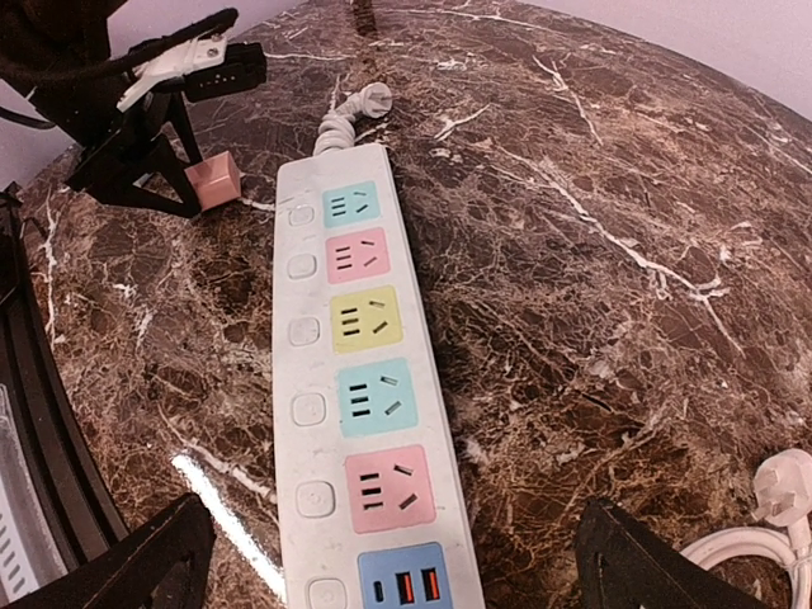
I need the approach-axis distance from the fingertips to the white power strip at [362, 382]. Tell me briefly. Estimated 10 cm.
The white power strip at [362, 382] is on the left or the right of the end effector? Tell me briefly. Left!
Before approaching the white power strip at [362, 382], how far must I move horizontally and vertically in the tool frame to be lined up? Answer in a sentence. It's 2 cm to the left and 3 cm down in the gripper's frame.
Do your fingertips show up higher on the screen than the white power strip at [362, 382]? No.
